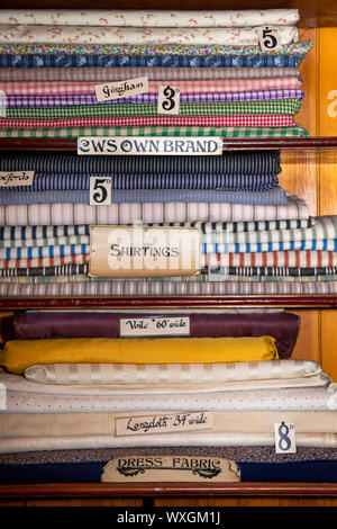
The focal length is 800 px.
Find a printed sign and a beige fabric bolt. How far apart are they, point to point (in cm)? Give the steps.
Printed sign: at (149, 145), depth ≈ 186.3 cm
Beige fabric bolt: at (171, 373), depth ≈ 190.6 cm
Offset across the image ≈ 53.5 cm
Depth offset = 190.6 - 186.3 = 4.3 cm
Total distance = sqrt(offset across the image^2 + depth offset^2) = sqrt(53.5^2 + 4.3^2) = 53.7 cm
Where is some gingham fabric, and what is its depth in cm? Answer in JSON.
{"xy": [151, 98], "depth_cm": 196.7}
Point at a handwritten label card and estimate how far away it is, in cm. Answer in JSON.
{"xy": [171, 469], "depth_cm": 182.0}
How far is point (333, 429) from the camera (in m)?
1.868
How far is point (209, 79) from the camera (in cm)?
198.0
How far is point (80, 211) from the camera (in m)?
1.942
